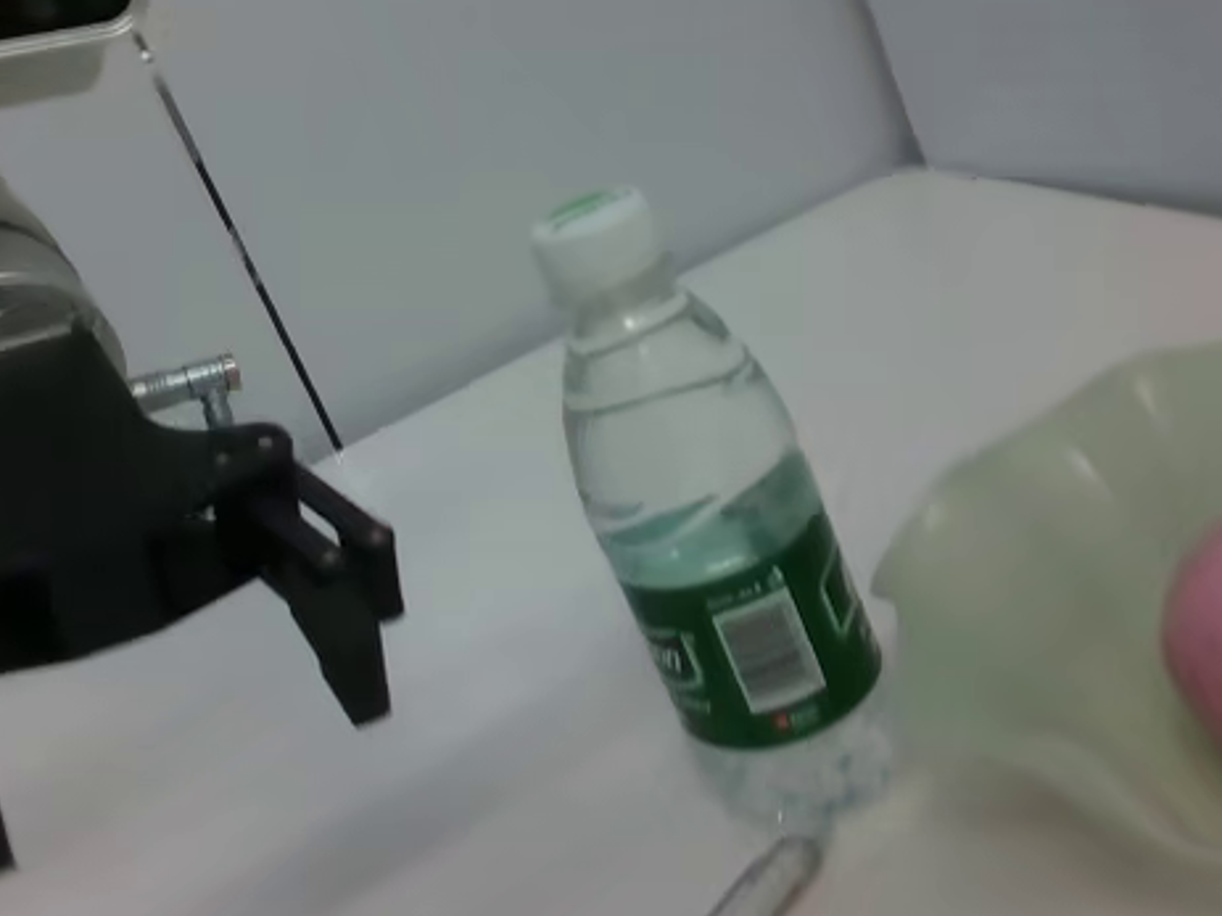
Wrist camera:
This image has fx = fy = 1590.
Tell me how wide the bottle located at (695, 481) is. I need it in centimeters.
Around 5.7 cm.
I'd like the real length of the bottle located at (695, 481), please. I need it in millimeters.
Around 180 mm.
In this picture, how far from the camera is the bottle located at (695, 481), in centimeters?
Around 40.0 cm.
